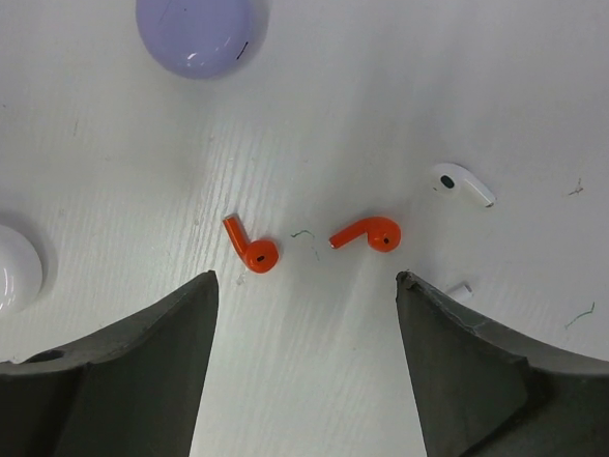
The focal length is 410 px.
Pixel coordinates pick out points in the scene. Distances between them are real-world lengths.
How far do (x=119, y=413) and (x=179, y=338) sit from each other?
0.108ft

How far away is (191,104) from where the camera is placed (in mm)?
190

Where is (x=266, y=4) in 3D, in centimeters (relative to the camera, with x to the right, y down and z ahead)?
(-1.7, -9.8, 17.9)

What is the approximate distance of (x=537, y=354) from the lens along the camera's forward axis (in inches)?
2.90

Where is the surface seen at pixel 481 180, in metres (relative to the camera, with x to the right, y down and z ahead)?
(0.079, -0.021, 0.179)

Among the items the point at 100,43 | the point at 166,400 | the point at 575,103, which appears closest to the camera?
the point at 166,400

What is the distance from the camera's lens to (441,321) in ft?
0.32

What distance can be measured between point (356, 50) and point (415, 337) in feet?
0.41

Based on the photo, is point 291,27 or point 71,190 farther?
point 71,190

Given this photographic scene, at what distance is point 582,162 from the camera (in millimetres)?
173

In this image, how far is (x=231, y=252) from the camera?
0.653 ft

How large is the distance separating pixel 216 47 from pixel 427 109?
93 millimetres

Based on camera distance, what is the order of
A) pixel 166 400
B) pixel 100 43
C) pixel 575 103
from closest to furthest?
pixel 166 400 < pixel 575 103 < pixel 100 43

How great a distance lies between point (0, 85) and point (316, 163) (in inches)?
6.29

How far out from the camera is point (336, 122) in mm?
183

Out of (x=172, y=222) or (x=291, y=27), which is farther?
(x=172, y=222)

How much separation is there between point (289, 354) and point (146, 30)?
161mm

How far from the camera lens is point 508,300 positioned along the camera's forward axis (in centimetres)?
18.6

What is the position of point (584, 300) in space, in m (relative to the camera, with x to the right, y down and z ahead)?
(0.129, 0.033, 0.182)

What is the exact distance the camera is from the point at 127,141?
19.6cm

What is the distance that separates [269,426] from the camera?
21.2 cm

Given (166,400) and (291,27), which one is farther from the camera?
(291,27)
